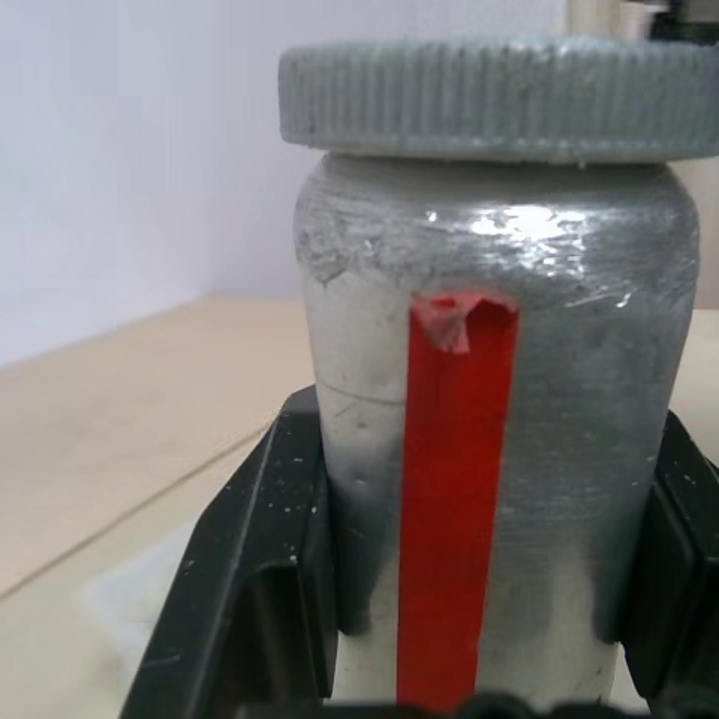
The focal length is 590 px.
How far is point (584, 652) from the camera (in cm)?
7.2
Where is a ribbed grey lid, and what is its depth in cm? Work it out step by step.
Location: (565, 98)
Edges: (510, 39), (510, 161)
Apparent size = 161 - 39 = 122 px
True size ≈ 1.0 cm
Distance from the camera = focal length * true size / apparent size = 590 * 1.0 / 122 = 4.8 cm
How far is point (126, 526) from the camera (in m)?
0.32
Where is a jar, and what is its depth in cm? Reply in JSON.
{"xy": [496, 173], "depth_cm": 5.5}
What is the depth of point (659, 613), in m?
0.07
